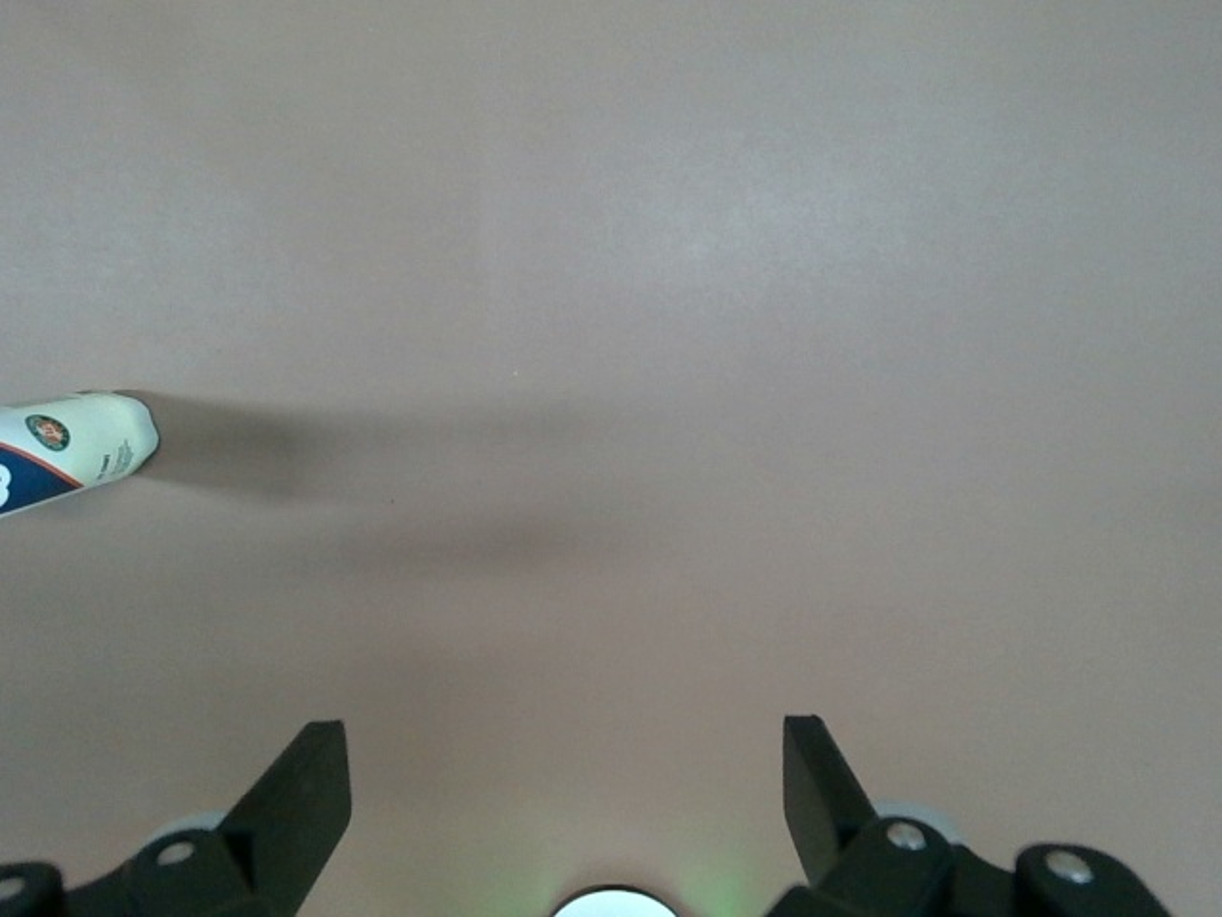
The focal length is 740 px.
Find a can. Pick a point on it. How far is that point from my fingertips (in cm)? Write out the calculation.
Where the fingertips would meet: at (566, 730), depth ≈ 16.4 cm
Can: at (73, 451), depth ≈ 52.1 cm
Forward = object depth - fingertip depth = 52.1 - 16.4 = 35.7 cm
Right of the fingertips ≈ -37.5 cm
Down from the fingertips ≈ -6.7 cm
Total distance = √(forward² + right² + down²) = √(35.7² + (-37.5)² + (-6.7)²) = 52.2 cm
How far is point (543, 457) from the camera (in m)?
0.622
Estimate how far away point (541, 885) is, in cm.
71.2
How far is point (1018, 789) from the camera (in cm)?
68.0
